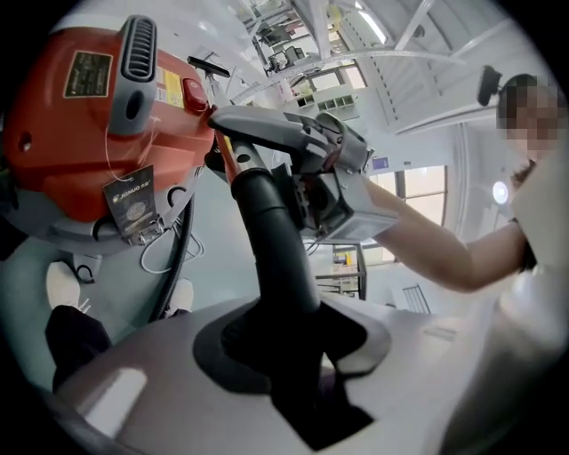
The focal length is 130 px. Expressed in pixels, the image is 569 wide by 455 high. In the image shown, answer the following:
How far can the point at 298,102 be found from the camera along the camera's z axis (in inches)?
106.19

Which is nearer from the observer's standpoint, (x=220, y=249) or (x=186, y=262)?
(x=186, y=262)

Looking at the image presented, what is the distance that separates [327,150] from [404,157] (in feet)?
15.368

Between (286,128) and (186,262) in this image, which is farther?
(186,262)

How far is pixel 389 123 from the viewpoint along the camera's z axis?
2.495 meters

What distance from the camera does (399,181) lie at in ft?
11.015

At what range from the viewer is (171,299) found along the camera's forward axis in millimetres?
353

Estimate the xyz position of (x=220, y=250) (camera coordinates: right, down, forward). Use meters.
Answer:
(-0.334, 0.114, 0.619)

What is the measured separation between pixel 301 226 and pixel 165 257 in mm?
526

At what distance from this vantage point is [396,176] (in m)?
3.317

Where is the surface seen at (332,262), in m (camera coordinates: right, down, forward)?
(1.599, 1.266, 4.558)

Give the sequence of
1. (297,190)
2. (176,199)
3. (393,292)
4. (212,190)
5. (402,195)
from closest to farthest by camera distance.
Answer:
(297,190), (176,199), (212,190), (402,195), (393,292)

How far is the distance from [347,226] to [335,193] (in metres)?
0.027

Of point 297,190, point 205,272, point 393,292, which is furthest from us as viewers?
point 393,292

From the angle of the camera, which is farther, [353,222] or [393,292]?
[393,292]

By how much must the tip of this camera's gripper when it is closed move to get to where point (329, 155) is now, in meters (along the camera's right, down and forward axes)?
(0.029, -0.118, 0.000)

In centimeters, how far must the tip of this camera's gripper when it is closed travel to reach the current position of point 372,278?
585.3

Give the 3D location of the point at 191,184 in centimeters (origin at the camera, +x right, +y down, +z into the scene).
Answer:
(-17.1, -7.6, 20.2)

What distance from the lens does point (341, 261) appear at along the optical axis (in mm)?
4617

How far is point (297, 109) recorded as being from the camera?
2777 millimetres

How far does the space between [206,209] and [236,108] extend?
598mm

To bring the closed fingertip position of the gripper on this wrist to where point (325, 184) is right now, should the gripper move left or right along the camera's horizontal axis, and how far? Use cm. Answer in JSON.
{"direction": "right", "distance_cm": 2.1}

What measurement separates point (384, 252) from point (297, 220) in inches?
228.95

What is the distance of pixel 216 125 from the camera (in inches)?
3.12

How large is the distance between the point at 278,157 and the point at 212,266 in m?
1.304

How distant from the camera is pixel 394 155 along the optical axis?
291.5 cm

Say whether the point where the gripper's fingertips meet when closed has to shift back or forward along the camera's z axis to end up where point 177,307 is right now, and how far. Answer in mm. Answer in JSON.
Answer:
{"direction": "forward", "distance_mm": 254}
